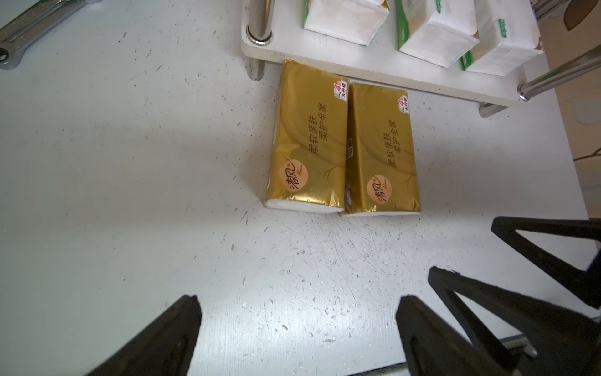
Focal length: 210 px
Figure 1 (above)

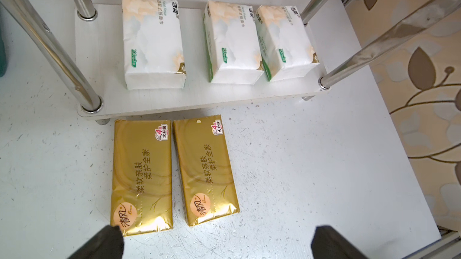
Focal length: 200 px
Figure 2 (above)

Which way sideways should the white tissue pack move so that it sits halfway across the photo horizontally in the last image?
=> right
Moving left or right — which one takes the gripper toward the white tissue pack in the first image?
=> right
